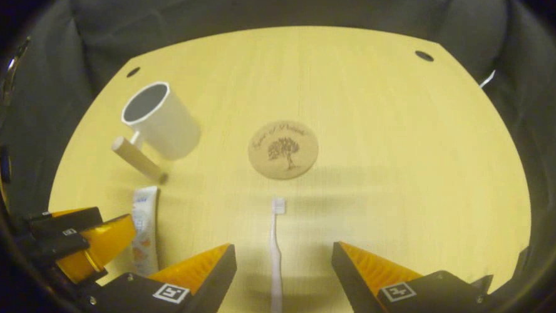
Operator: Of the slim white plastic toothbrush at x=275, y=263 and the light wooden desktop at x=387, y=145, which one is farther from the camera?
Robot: light wooden desktop
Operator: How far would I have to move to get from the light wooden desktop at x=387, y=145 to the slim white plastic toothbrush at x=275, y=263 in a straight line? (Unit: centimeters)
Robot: 22
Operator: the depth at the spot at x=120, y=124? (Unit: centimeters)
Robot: 38
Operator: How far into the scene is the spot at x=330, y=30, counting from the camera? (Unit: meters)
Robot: 0.50
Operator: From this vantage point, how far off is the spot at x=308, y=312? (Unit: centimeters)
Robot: 16
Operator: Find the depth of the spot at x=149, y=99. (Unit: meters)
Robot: 0.25
